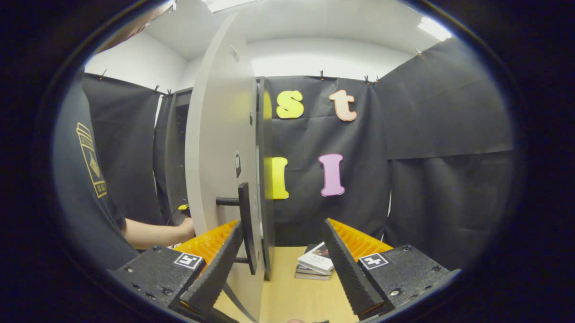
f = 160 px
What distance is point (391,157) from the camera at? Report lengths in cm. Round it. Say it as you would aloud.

eighty-nine centimetres

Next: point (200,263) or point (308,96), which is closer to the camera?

point (200,263)

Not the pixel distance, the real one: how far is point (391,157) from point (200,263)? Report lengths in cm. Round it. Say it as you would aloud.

one hundred thirteen centimetres

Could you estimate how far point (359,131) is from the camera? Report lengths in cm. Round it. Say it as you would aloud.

ninety-eight centimetres

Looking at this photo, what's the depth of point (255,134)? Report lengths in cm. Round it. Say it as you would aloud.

forty-six centimetres

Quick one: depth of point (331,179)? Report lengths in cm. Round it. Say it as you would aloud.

ninety-two centimetres

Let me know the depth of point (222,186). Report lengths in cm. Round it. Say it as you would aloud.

eighteen centimetres

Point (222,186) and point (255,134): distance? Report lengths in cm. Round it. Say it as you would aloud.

thirty-one centimetres

